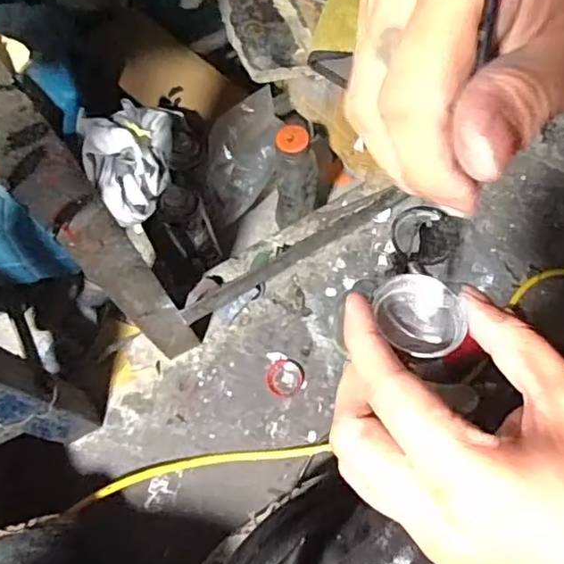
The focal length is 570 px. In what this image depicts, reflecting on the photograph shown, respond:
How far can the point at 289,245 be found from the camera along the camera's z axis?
72.4 centimetres

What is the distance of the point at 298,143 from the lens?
64.9cm

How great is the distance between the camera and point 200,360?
793mm

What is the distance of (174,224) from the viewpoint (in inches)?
26.56

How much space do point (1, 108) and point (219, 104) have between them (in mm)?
508

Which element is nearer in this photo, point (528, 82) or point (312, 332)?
point (528, 82)

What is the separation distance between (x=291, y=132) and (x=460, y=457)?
20.73 inches

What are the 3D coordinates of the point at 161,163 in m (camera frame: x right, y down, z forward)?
(-0.144, -0.144, 0.696)

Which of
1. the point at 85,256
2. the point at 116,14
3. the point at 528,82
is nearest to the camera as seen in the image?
the point at 528,82

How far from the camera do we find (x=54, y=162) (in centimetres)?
37.6

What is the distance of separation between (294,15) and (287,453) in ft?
1.676

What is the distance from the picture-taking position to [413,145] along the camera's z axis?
156 millimetres

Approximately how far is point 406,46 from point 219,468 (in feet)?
2.187

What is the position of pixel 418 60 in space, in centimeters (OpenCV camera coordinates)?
(3.7, -5.9, 14.8)

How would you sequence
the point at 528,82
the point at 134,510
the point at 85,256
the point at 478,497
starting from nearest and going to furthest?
the point at 528,82
the point at 478,497
the point at 85,256
the point at 134,510

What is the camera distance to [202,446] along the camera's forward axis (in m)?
0.748

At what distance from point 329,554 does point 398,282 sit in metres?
0.119

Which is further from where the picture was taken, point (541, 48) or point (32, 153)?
point (32, 153)

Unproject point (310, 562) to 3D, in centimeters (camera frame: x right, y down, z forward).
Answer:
(1.2, 11.7, 24.9)

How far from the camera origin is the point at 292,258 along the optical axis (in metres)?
0.710

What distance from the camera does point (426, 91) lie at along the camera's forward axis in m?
0.148

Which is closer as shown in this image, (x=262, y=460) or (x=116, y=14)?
(x=262, y=460)

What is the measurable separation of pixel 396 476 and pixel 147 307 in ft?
1.503
